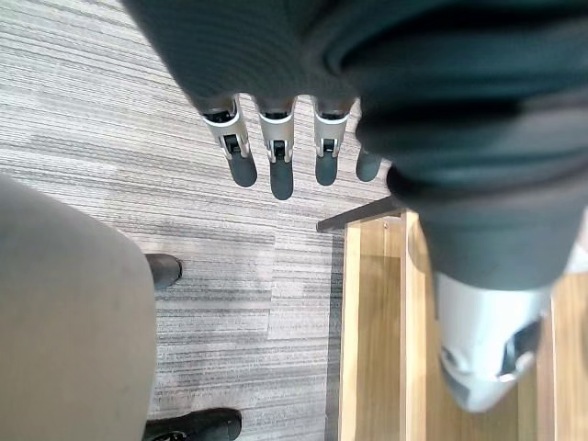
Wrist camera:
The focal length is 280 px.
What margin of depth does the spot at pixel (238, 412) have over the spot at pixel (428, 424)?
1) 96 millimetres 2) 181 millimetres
2
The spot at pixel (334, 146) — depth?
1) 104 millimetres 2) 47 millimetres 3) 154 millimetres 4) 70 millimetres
3
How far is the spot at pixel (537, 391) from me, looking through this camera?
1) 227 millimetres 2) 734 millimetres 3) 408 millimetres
1
